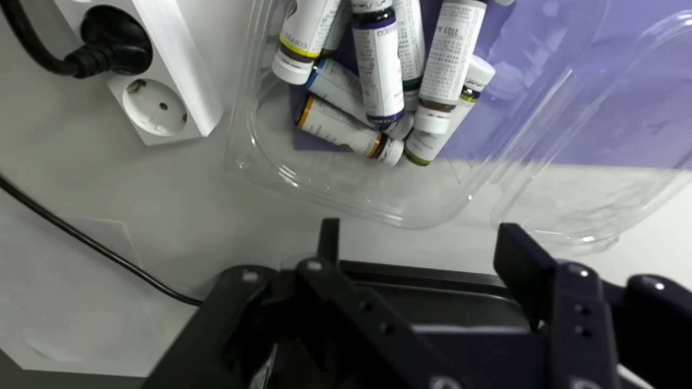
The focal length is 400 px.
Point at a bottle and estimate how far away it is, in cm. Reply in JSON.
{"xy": [438, 74], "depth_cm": 22.7}
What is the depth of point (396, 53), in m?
0.222
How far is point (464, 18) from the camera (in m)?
0.218
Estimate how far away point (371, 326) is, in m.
0.087
